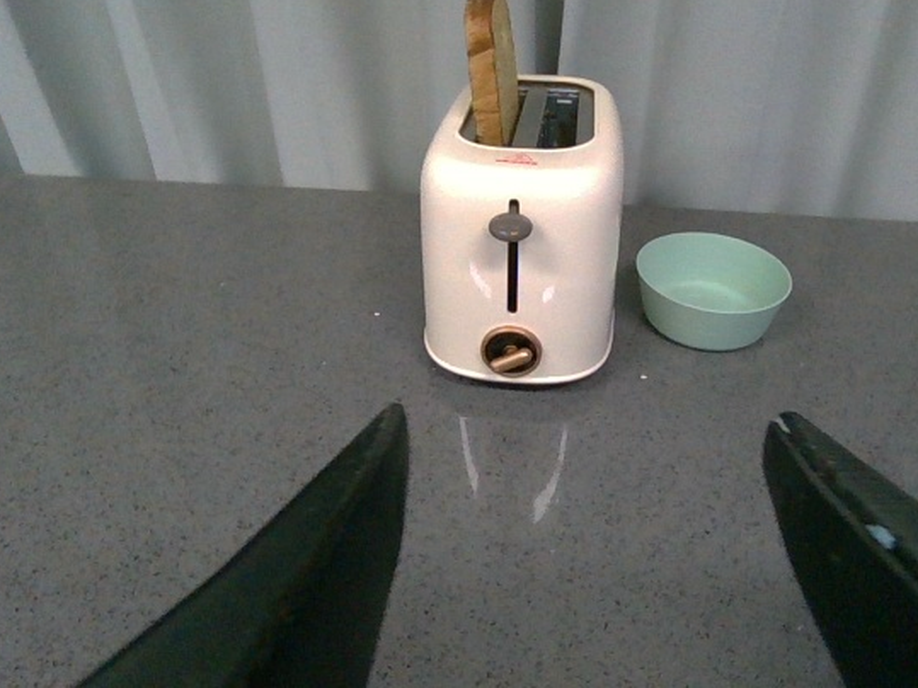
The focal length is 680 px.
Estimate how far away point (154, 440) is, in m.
0.421
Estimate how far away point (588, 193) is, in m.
0.387
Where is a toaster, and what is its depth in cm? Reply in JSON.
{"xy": [520, 218], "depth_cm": 37.3}
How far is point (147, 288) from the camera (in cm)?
57.3
